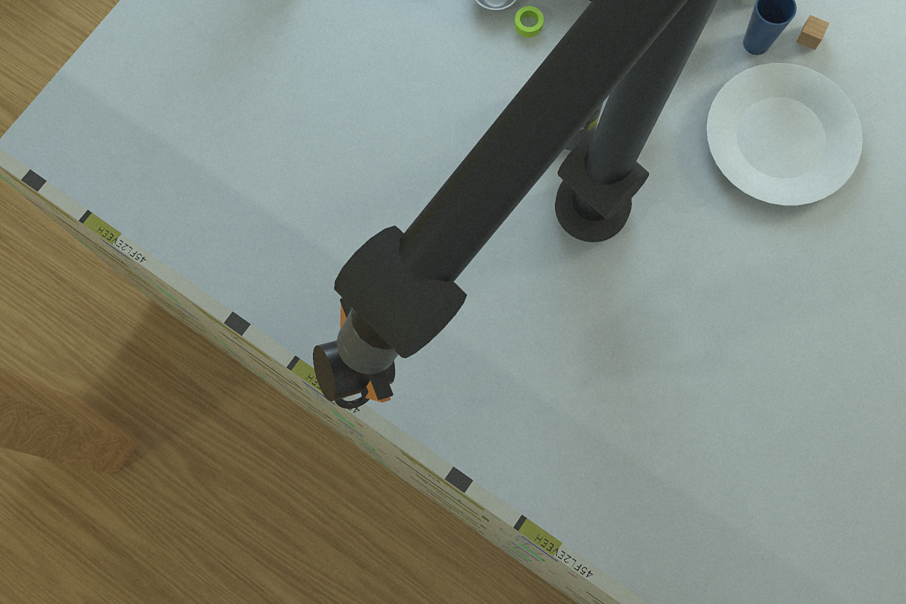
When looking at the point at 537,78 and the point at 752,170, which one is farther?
the point at 752,170

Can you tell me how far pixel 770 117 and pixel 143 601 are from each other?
5.898 ft

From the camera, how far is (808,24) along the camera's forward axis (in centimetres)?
167.7

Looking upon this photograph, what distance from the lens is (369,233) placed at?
5.364 feet

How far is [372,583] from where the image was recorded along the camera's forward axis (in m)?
2.407

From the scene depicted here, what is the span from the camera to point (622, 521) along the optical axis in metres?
1.511

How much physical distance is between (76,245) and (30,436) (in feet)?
2.659

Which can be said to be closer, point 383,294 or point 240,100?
point 383,294

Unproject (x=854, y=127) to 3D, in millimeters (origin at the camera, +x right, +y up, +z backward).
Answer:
(661, 287, -1645)

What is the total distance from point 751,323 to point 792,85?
0.419 m

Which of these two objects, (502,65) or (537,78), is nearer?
(537,78)

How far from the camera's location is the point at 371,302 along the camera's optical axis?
0.988m

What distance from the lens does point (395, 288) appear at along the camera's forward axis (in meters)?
0.977

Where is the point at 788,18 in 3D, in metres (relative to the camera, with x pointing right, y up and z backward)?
(0.544, 0.460, -1.618)

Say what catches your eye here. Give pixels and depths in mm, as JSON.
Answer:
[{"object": "plate", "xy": [784, 134], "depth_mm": 1661}, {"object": "cup", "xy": [764, 30], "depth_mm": 1615}]

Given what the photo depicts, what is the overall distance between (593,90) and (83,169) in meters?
1.046

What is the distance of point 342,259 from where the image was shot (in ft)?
5.329

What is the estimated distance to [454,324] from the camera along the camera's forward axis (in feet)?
5.228
